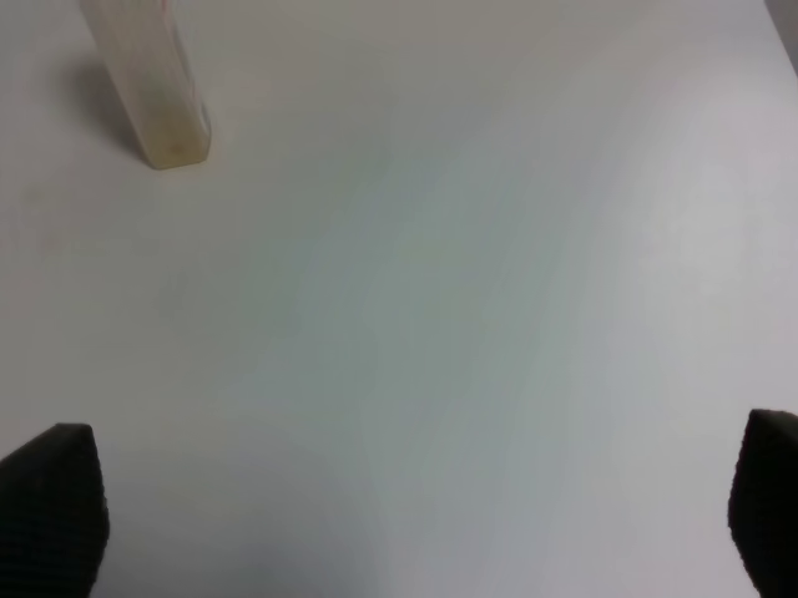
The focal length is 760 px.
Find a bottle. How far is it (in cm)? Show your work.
Location: (147, 87)
Opposite edges: (116, 91), (186, 62)
Apparent size = sqrt((186 - 116)^2 + (91 - 62)^2) = 76 px
Real size ≈ 4.1 cm
Distance = focal length * real size / apparent size = 760 * 4.1 / 76 = 41.0 cm
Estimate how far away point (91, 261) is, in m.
0.434
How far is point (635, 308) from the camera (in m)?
0.428
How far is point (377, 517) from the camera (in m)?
0.355
